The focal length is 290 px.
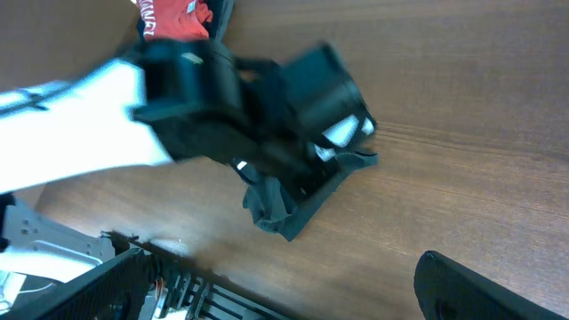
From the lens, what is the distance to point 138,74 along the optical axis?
19.6 cm

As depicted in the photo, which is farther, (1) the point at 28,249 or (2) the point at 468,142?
(2) the point at 468,142

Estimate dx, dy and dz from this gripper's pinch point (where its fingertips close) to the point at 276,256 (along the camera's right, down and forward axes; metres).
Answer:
(-0.010, 0.137, 0.412)

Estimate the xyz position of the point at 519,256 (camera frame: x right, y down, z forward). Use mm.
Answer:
(313, 129, 376)

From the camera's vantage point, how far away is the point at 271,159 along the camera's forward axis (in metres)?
0.260

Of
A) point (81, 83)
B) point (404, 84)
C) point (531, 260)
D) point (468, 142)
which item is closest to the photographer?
point (81, 83)

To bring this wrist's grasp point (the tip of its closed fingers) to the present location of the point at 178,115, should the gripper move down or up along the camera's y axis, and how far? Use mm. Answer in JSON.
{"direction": "up", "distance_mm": 62}

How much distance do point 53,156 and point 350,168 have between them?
1.353ft

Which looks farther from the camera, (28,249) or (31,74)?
(31,74)

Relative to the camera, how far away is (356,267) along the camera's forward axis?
0.449 meters

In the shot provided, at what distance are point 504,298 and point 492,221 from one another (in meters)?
0.423

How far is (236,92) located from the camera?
0.665 feet

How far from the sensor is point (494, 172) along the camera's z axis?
421 millimetres

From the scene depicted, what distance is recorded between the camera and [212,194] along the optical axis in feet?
1.997

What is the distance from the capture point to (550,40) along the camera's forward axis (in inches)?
17.98

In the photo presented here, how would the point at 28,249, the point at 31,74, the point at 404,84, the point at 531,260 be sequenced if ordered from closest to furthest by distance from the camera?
the point at 28,249, the point at 531,260, the point at 404,84, the point at 31,74

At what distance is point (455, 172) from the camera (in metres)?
0.442

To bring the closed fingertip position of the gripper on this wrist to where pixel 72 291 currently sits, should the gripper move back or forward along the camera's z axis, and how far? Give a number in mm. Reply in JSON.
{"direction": "back", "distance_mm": 31}

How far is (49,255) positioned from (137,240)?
334 millimetres

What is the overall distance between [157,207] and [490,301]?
68.4 centimetres

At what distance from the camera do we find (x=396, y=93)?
52.8 centimetres

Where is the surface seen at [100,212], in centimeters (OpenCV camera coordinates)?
(-46.0, 13.5, 72.7)

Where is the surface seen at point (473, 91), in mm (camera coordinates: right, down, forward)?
(318, -113, 475)

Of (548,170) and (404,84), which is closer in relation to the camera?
(548,170)

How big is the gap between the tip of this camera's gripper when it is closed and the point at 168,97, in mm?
136

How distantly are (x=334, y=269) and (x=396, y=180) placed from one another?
175 millimetres

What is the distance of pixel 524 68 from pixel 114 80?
1.880ft
